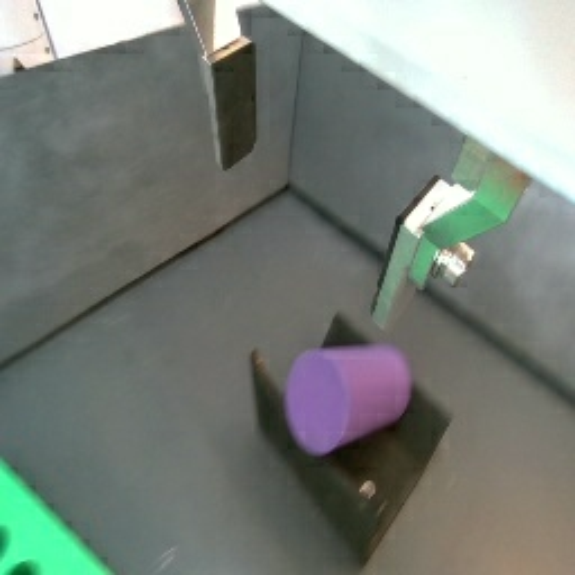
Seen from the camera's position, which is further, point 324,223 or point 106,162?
point 324,223

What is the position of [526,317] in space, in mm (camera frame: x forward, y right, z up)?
(343, 243, -21)

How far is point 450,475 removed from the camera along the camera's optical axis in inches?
11.23

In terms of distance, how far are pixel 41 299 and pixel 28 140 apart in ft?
0.43

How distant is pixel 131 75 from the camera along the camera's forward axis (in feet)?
1.41

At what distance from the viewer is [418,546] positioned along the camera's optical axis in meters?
0.26

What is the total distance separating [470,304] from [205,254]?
313 mm

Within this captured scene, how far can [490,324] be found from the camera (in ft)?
1.18

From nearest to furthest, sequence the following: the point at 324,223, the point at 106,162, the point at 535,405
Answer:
1. the point at 535,405
2. the point at 106,162
3. the point at 324,223

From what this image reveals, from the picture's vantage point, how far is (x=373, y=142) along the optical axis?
460mm

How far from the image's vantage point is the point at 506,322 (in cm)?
35.2

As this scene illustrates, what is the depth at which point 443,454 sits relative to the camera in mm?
296

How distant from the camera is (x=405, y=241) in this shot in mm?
112

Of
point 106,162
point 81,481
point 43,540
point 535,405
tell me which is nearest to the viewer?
point 43,540

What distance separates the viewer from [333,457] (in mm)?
289

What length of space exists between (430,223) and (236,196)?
403 mm

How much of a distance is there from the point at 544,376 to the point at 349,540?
23.2 cm

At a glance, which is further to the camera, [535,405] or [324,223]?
[324,223]

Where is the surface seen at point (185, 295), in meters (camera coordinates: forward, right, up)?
(0.413, -0.112, -0.005)

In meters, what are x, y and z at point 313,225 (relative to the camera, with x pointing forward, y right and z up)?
(0.485, 0.045, 0.066)

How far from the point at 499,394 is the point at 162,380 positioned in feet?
1.06

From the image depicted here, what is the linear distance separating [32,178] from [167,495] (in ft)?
0.96

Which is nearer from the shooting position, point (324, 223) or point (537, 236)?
point (537, 236)
